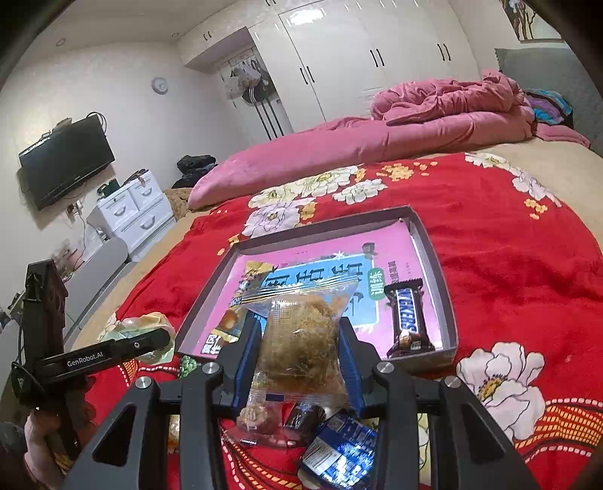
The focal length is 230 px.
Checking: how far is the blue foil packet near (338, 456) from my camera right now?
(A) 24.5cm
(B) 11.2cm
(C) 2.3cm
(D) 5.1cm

(B) 11.2cm

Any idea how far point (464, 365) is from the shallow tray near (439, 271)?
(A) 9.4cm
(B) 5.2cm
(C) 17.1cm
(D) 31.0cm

(A) 9.4cm

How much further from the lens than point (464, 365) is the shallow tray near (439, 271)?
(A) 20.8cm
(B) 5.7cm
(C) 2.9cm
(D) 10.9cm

(B) 5.7cm

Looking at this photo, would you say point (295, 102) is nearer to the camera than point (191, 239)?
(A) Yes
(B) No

(B) No

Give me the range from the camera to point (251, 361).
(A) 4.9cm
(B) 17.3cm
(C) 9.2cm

(C) 9.2cm

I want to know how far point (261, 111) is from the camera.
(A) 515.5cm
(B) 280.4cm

(B) 280.4cm

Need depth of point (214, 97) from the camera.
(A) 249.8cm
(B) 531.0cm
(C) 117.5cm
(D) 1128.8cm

(A) 249.8cm

